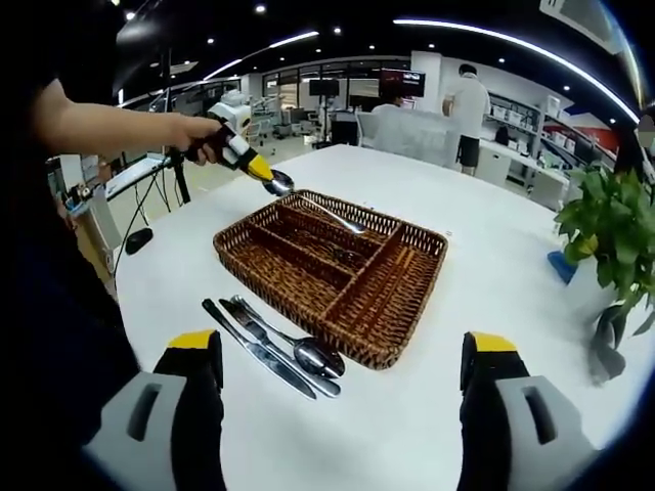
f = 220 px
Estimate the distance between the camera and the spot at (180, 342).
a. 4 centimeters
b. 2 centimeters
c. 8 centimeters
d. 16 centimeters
c
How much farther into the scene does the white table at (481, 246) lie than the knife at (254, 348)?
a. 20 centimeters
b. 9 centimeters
a
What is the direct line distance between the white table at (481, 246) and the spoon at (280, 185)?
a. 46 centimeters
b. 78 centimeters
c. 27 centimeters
a
